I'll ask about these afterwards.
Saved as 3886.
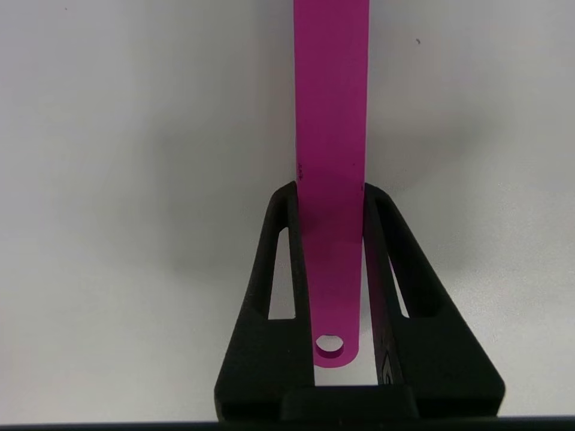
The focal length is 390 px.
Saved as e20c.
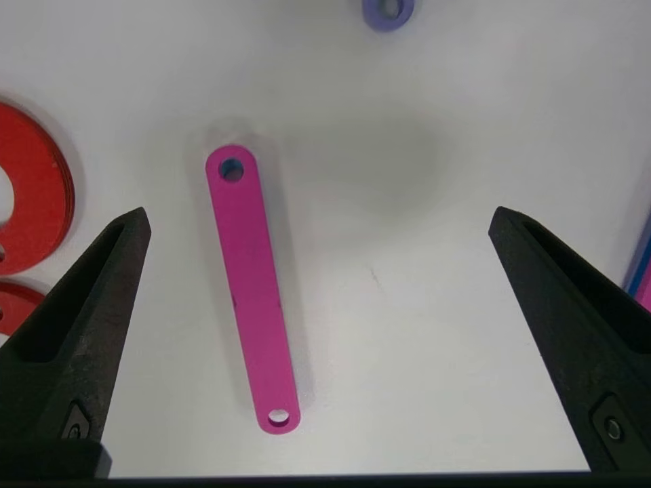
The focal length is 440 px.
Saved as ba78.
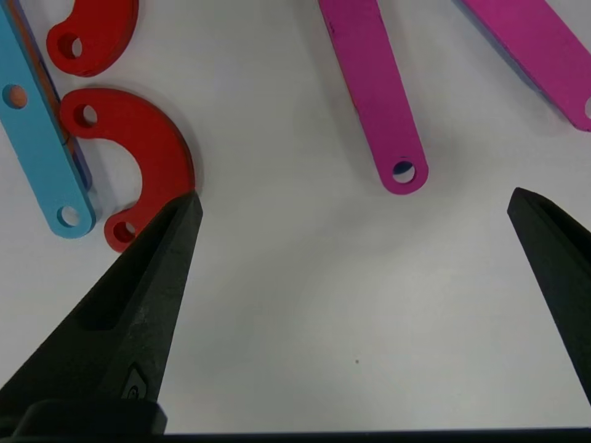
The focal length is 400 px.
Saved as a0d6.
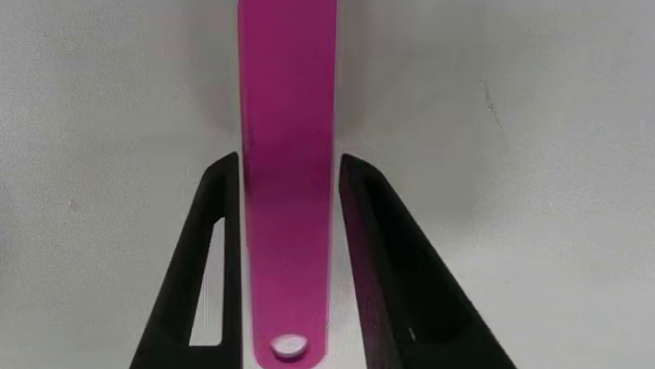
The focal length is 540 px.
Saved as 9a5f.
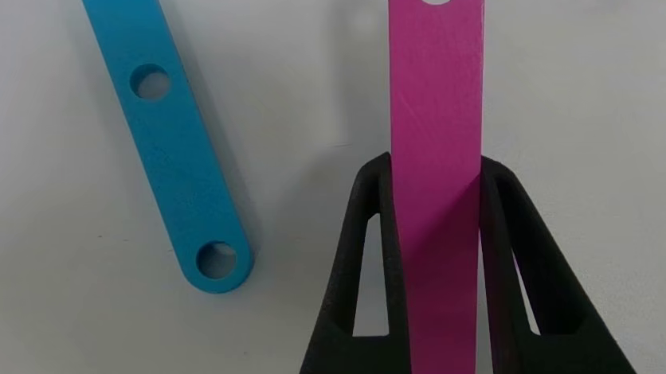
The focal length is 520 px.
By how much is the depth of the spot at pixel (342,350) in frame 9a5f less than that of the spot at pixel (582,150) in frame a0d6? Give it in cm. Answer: 6.4 cm
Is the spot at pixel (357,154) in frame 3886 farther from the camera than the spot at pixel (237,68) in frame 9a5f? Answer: No
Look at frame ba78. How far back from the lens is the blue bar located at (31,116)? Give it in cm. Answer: 16.6 cm
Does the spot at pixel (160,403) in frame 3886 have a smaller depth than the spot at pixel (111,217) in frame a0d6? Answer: No
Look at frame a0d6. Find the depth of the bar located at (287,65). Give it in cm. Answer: 10.5 cm
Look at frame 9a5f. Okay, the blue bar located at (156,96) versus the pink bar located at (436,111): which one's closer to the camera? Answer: The pink bar
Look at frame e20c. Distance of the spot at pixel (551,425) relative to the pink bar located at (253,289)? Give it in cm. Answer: 16.5 cm
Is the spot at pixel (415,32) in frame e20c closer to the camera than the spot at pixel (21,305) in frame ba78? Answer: Yes
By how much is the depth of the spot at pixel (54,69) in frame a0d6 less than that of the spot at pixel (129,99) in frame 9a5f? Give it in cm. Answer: 2.7 cm
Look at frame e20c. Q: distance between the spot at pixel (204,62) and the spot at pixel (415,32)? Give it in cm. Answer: 8.2 cm
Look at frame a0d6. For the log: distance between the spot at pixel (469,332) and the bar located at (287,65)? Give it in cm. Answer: 5.8 cm
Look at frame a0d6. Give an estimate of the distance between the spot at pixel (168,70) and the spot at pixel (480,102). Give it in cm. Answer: 7.3 cm
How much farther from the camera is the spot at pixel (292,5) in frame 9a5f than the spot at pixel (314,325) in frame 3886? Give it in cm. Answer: 3.3 cm
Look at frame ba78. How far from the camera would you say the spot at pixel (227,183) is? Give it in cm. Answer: 17.8 cm
